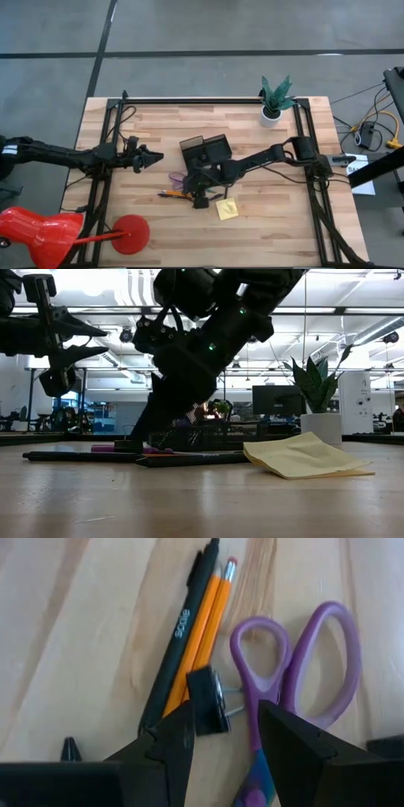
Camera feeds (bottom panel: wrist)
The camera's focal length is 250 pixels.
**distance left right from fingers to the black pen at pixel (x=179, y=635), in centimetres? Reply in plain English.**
The TCP must translate sideways to align with the black pen at pixel (x=179, y=635), by 2.7 centimetres left.

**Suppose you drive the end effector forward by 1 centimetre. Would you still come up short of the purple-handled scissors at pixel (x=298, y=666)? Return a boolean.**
True

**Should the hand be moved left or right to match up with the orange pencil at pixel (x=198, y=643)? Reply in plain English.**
Compared with the jaws, the orange pencil at pixel (x=198, y=643) is off to the left.

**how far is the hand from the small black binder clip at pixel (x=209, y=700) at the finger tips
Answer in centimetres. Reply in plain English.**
Distance from the claw tips to the small black binder clip at pixel (x=209, y=700) is estimated at 1.7 centimetres.

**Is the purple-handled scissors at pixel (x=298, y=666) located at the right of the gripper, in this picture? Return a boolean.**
True

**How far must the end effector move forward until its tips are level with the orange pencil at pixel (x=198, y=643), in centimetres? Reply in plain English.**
Moving straight along its axis, the tool tip reaches the level of the orange pencil at pixel (x=198, y=643) after 3.8 centimetres.

